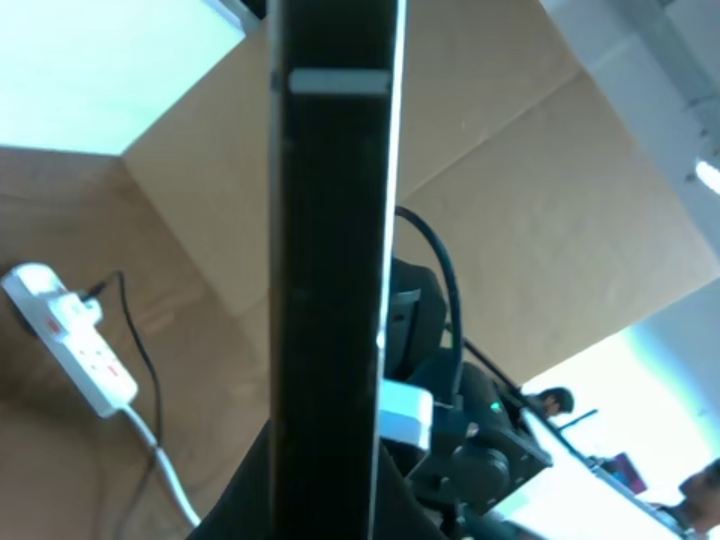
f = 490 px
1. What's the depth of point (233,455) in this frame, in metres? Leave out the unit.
0.727
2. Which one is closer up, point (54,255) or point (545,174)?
point (54,255)
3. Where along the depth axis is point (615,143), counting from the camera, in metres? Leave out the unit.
0.821
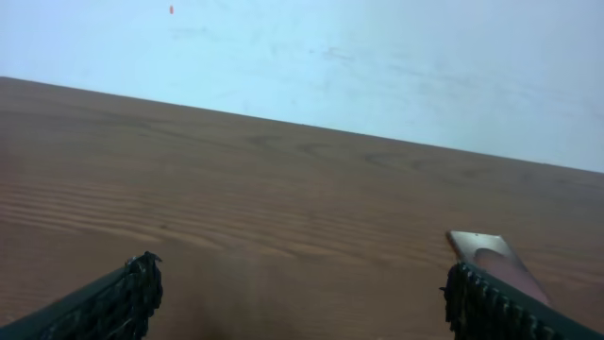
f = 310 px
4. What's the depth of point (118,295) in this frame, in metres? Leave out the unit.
0.079
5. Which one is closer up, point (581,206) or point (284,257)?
point (284,257)
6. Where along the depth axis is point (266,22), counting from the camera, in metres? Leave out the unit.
0.530
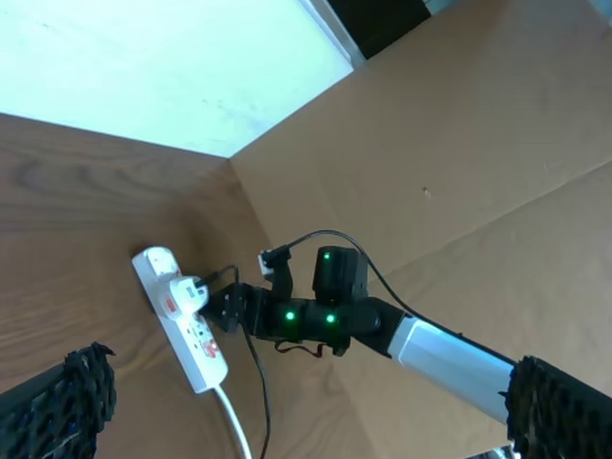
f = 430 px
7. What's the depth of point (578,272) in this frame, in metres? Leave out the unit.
0.766
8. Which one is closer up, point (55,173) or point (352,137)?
point (55,173)
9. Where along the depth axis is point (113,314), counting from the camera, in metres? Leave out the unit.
0.504
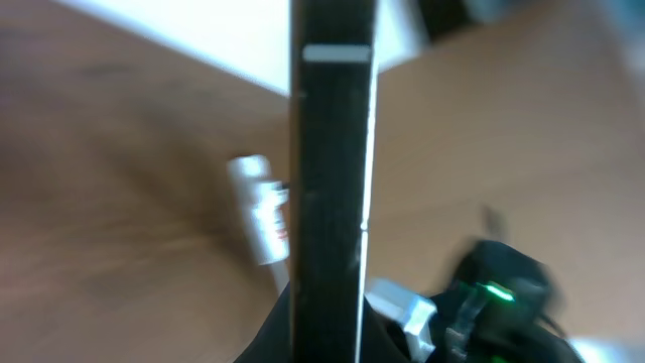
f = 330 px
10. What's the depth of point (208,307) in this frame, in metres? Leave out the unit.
0.464
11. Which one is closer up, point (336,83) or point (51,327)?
point (336,83)
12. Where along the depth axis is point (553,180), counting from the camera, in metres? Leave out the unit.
0.770
